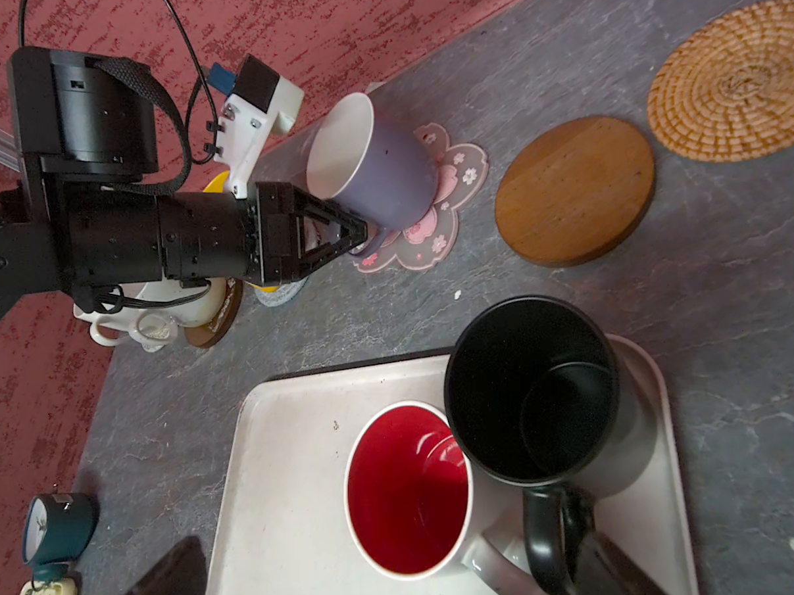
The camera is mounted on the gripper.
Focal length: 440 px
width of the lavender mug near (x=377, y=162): 3 in
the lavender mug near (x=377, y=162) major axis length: 5 in
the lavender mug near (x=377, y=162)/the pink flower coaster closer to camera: the lavender mug
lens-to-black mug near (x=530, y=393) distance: 11 in
